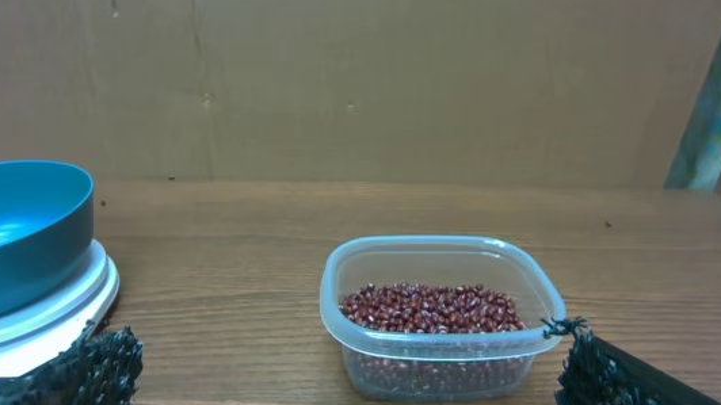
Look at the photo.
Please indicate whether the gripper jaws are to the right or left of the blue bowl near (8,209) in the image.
right
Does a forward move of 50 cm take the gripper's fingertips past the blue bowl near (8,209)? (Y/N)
Y
